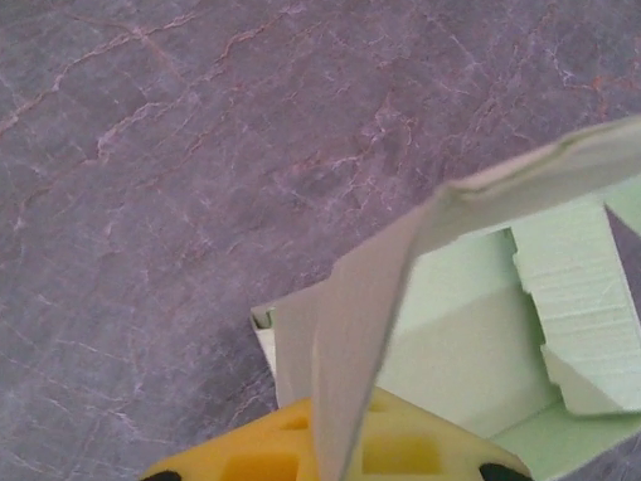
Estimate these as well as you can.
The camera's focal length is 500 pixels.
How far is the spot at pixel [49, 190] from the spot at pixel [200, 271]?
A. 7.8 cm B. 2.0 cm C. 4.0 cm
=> A
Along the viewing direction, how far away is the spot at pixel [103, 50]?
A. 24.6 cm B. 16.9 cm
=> A
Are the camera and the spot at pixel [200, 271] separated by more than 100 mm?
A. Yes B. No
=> A
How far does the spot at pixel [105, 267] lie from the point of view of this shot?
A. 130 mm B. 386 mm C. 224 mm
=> C
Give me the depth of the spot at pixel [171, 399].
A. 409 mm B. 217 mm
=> B
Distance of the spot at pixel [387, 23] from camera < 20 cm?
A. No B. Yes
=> A
